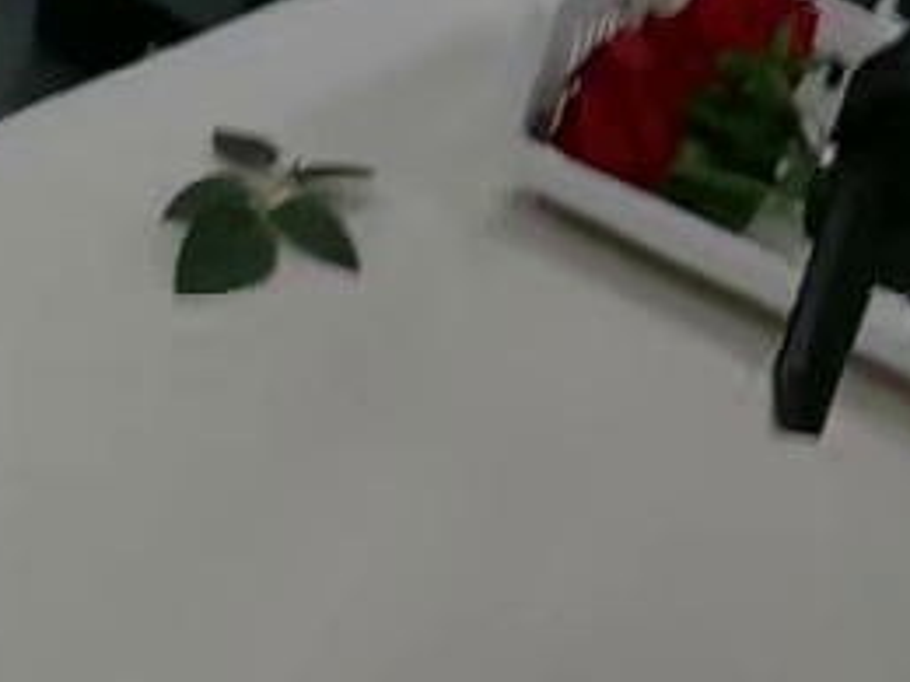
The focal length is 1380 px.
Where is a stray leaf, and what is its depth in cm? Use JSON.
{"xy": [309, 225], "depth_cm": 68.5}
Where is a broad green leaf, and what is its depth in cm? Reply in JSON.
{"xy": [197, 194], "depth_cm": 66.8}
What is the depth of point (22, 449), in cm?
51.0
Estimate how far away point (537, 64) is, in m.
0.75
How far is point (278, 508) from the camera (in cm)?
53.2
